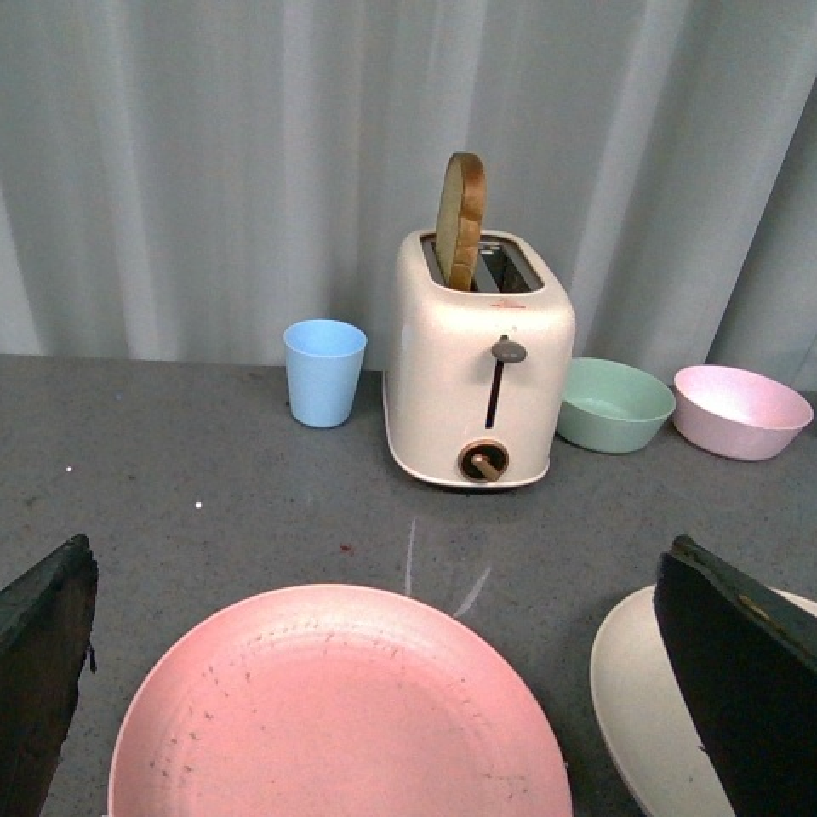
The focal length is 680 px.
In the picture from the camera on the wrist, what's the up/down difference between the pink plate at 341,708 and the gripper's direction line, in centimetres? Tell me briefly.
Move 27.8cm down.
How far forward along the approach axis does the pink plate at 341,708 sit relative to the gripper's fingertips, in centimetres? Tell me briefly.
18.2cm more.
